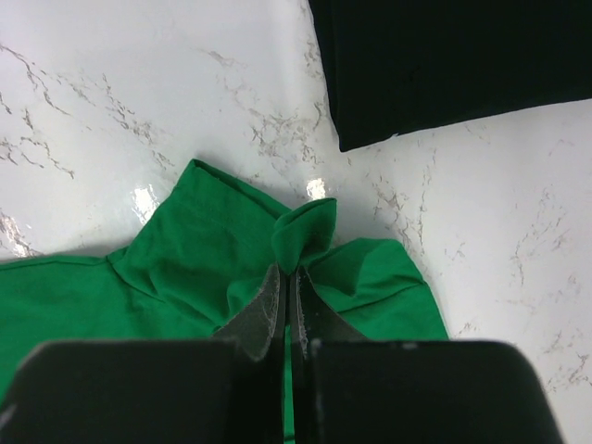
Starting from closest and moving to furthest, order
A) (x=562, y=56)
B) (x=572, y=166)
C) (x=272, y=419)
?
1. (x=272, y=419)
2. (x=562, y=56)
3. (x=572, y=166)

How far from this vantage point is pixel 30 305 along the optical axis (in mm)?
212

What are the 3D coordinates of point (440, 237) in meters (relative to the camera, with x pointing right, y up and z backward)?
(0.088, -0.010, -0.222)

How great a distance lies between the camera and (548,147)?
0.691 ft

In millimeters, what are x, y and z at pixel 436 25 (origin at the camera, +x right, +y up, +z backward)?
(68, 95, -174)

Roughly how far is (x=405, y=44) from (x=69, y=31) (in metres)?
0.166

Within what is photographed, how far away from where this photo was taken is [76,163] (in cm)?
19.5

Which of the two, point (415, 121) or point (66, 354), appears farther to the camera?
point (415, 121)

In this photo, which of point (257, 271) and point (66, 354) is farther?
point (257, 271)

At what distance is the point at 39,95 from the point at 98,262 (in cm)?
9.2

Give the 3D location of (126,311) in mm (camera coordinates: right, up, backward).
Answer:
(-101, -53, -213)

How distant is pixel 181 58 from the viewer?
185 millimetres

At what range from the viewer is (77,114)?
18.8 centimetres

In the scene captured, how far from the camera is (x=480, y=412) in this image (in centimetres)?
3.0

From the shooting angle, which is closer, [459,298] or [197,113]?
[197,113]

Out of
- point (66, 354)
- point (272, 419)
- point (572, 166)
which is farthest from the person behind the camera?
point (572, 166)

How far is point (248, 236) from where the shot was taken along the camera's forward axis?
0.208 metres

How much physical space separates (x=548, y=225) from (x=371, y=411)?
0.247 meters

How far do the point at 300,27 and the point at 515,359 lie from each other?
0.189 metres

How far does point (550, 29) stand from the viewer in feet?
0.574

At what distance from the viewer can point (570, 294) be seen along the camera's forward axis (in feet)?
0.785

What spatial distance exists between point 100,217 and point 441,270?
0.207 meters

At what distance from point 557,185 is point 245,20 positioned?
0.665 ft
